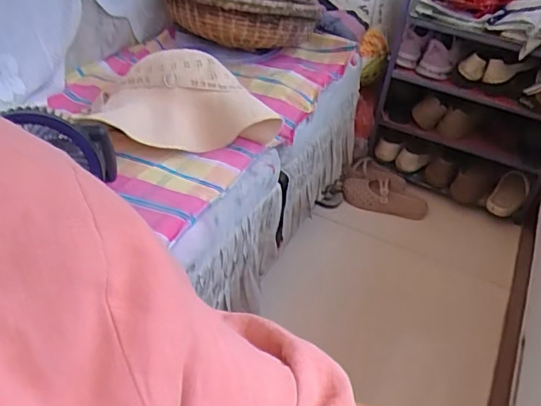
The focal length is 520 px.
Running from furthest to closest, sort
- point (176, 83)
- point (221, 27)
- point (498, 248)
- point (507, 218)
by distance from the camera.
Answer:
point (507, 218)
point (498, 248)
point (221, 27)
point (176, 83)

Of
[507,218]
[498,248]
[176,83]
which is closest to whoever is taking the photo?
[176,83]

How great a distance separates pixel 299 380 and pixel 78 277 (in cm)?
16.4

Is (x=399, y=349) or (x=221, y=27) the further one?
(x=399, y=349)

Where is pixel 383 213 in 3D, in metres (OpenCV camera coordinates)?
(0.356, 0.034, 1.648)

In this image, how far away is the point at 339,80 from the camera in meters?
1.355

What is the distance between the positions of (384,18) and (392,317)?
106.0cm

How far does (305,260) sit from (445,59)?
0.759m

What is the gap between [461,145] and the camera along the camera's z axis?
1.664m

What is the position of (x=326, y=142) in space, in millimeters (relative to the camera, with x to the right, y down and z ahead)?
(150, -163, 1407)

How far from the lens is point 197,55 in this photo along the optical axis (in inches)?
36.80

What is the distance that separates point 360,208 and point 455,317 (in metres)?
0.426

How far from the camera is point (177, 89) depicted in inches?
36.77

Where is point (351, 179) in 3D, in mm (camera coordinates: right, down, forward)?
(264, -76, 1700)

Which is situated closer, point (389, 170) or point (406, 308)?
point (406, 308)

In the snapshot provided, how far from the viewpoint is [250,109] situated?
93.4 cm

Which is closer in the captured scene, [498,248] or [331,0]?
[498,248]

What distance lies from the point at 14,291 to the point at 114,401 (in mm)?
54

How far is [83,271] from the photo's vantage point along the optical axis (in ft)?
0.622

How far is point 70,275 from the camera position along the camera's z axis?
7.35 inches

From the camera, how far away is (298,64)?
52.29 inches

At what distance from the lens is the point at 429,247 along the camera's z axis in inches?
60.63

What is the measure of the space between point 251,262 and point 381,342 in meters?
0.814
